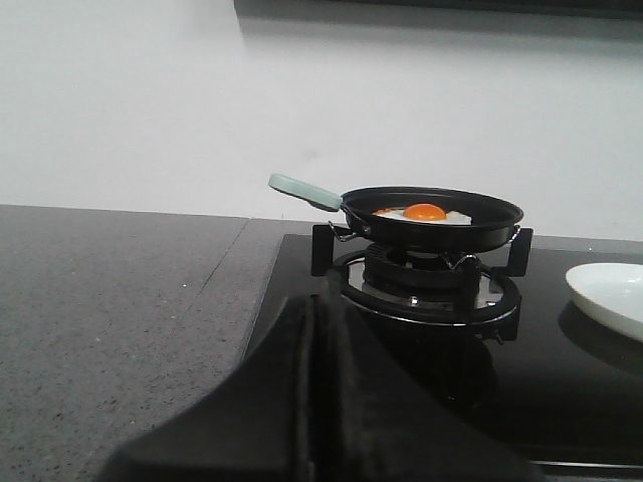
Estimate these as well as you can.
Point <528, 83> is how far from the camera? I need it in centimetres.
~70.0 cm.
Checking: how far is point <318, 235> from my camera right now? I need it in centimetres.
~44.7 cm.
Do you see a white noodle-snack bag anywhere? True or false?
False.
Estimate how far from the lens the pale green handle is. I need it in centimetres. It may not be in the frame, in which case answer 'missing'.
~37.9 cm.
